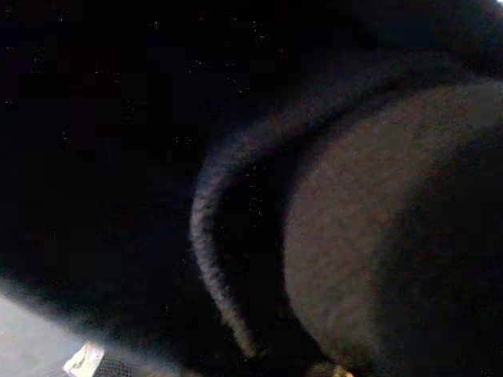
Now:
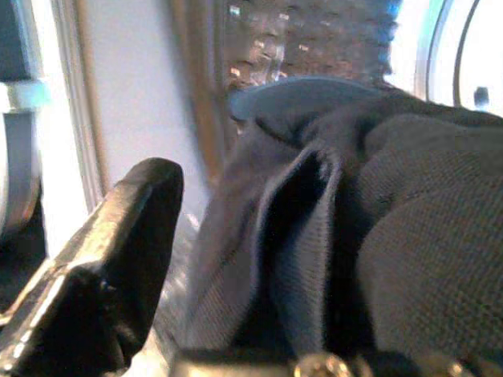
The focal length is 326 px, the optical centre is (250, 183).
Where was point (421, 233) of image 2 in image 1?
moved
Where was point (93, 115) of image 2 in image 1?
out of view
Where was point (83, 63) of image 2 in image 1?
out of view
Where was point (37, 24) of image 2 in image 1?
out of view
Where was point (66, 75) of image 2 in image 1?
out of view
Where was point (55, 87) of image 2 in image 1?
out of view
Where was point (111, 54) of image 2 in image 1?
out of view
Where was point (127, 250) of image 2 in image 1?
on the gripper
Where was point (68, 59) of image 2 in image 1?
out of view
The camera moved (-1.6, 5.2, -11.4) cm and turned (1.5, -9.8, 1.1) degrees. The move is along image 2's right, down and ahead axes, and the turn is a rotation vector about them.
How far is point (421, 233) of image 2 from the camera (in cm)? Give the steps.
Match in image 1: it moved, so can't triangulate
Depth by eye ≈ 6.4 cm
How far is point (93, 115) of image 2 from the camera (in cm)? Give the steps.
Match in image 1: out of view, so can't triangulate
Depth by eye ≈ 20.1 cm
